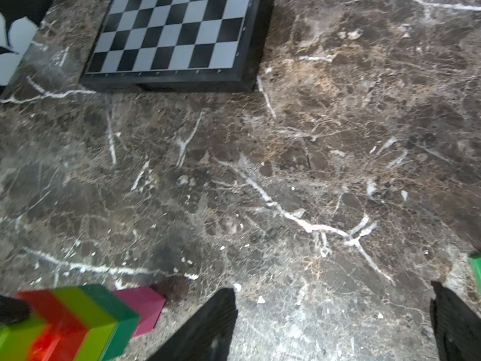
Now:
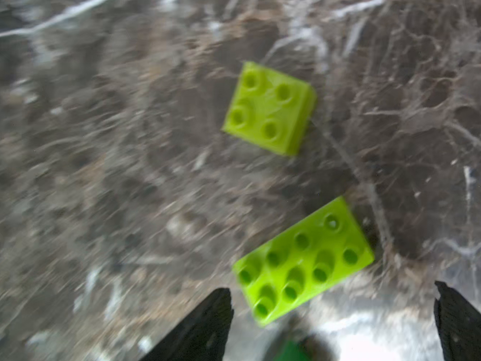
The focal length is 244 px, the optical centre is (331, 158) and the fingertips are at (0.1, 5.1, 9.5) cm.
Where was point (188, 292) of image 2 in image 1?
[451, 183]
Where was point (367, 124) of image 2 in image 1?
out of view
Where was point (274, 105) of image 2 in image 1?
out of view
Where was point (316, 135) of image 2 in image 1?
out of view
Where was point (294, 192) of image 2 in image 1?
out of view
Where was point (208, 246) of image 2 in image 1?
[479, 167]
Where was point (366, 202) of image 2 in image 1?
out of view
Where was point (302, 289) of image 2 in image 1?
out of view
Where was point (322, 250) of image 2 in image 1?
out of view
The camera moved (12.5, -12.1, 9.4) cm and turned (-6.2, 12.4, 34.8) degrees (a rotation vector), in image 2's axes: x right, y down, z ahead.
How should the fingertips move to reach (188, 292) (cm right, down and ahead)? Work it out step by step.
Match in image 1: (451, 183)
Lens distortion: small
With the camera's turn undone = (451, 183) rotated by (6.2, -12.4, -34.8) degrees = (380, 104)
Disparity in x = 380 - 188 = 192 px
Pixels from centre = 380 - 331 = 49 px
Depth = (focal length * move right - pixels from centre * move ahead) / disparity = (244 * 12.5 - 49 * 9.4) / 192 = (3050 - 460.6) / 192 = 2589.4 / 192 = 13.5 cm
Right of the camera ≈ -7.9 cm
Down from the camera ≈ 6.9 cm
From the fingertips = (right, down, depth) - fingertips = (-7.9, 6.9, 13.5) - (0.1, 5.1, 9.5) = (-8.0, 1.8, 4.0) cm
Is that point where the fingertips would close? no
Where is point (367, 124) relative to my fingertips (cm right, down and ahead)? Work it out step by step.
Match in image 1: out of view, so can't triangulate
Estimated depth ≈ 12.3 cm
Right of the camera = (x - centre x) * depth / focal length = (367 - 331) * 12.3 / 244 = 1.8 cm
Down from the camera = (y - centre y) * depth / focal length = (124 - 158) * 12.3 / 244 = -1.7 cm
From the fingertips = (right, down, depth) - fingertips = (1.8, -1.7, 12.3) - (0.1, 5.1, 9.5) = (1.7, -6.8, 2.8) cm
Is that point where the fingertips would close? no
